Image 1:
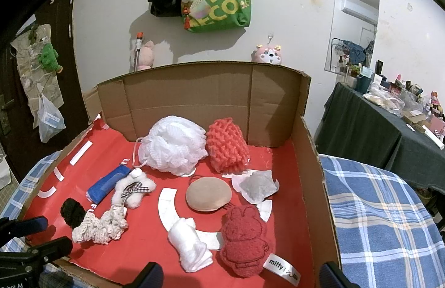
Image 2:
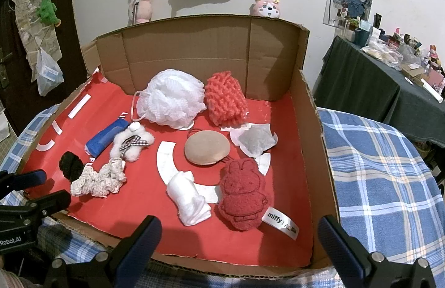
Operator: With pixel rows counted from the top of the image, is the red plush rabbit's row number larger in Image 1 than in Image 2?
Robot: yes
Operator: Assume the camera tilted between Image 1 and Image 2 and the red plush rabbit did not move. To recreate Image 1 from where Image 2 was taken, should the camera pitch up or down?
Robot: up
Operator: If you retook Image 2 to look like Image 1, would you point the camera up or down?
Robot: up
